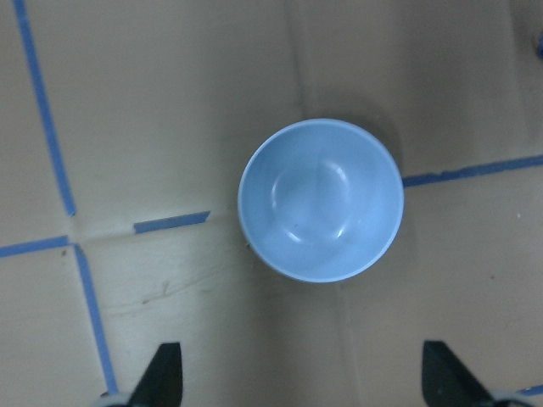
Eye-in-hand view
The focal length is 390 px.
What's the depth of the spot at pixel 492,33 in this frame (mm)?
365 millimetres
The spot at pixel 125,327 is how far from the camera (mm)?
388 millimetres
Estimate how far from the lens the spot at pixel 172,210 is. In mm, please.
376 millimetres
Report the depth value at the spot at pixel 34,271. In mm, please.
380 millimetres
